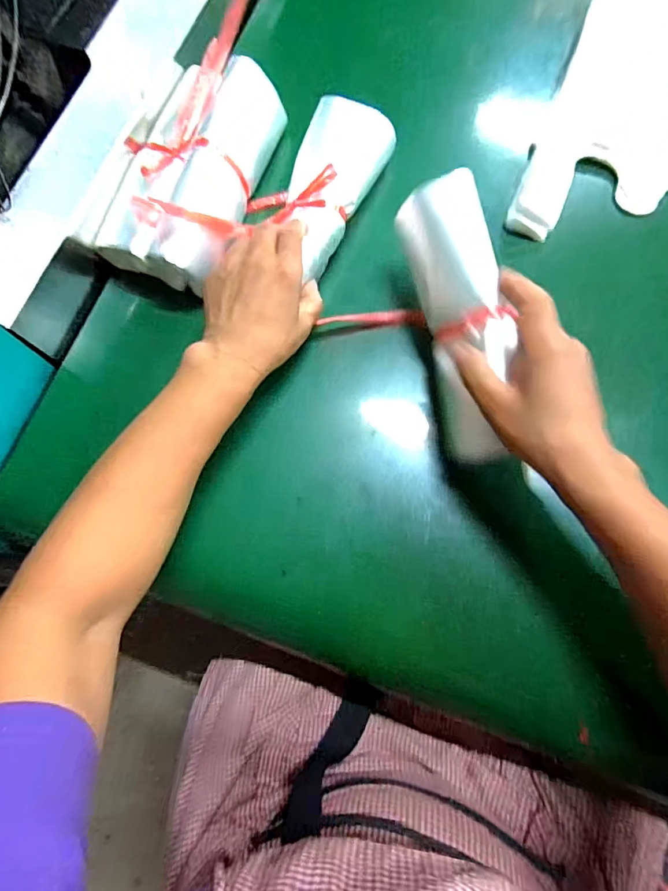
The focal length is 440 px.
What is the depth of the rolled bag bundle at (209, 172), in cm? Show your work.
Edge pixels: (261, 69), (167, 283)
Real size ≈ 20.4 cm
Size in the image = √((261 − 167)² + (283 − 69)²) = 234 px
Depth = focal length × real size ÷ size in the image = 440 × 20.4 ÷ 234 = 38.4 cm
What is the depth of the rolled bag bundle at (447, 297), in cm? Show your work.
Edge pixels: (432, 179), (499, 458)
Real size ≈ 20.9 cm
Size in the image = √((499 − 432)² + (458 − 179)²) = 287 px
Depth = focal length × real size ÷ size in the image = 440 × 20.9 ÷ 287 = 32.0 cm
